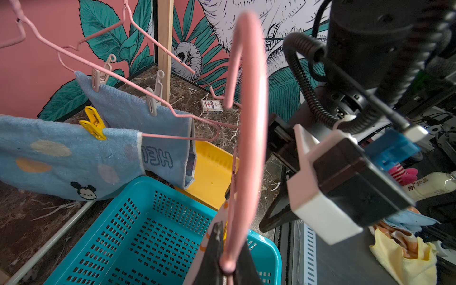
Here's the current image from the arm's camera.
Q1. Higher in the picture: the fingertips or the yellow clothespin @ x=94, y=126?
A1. the yellow clothespin @ x=94, y=126

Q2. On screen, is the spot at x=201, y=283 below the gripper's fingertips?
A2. yes

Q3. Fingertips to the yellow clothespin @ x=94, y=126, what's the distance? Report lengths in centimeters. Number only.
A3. 22.8

